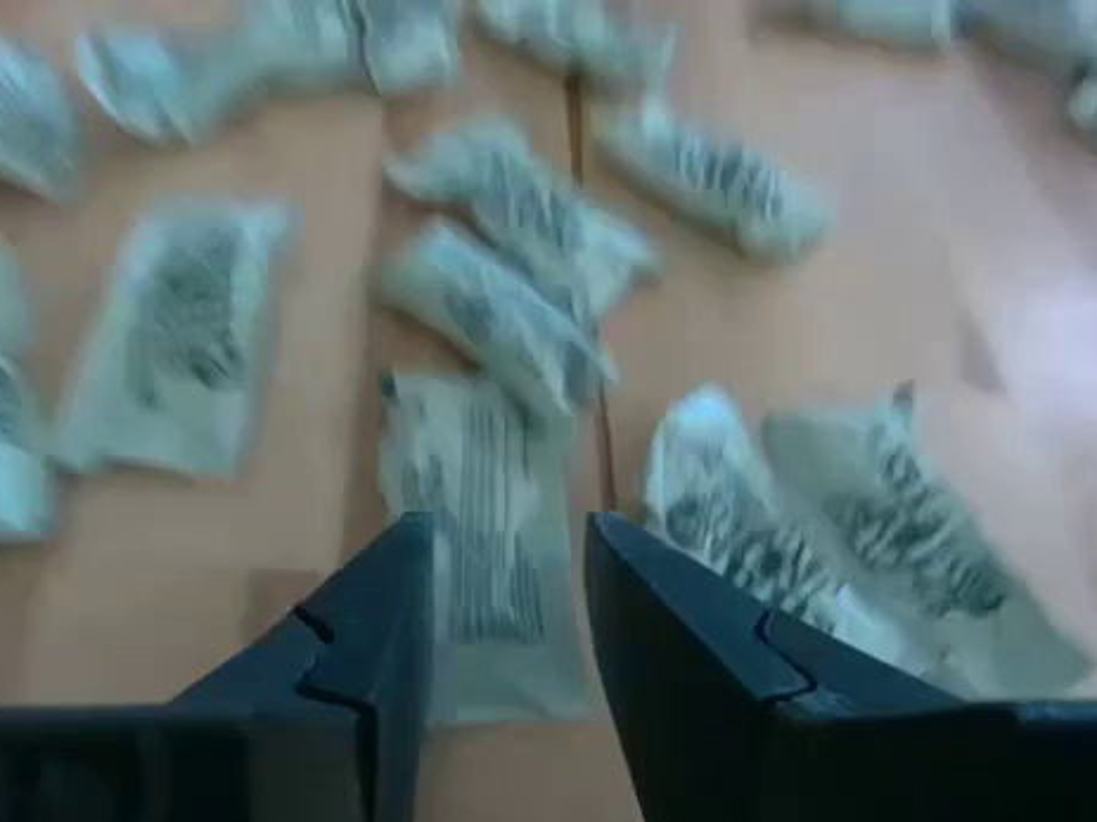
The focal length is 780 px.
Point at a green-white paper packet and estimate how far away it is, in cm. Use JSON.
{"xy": [159, 406], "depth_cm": 13.0}
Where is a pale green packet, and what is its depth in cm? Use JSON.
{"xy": [922, 560], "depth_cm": 12.6}
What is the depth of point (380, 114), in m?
0.177
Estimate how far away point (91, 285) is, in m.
0.144
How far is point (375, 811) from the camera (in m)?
0.061
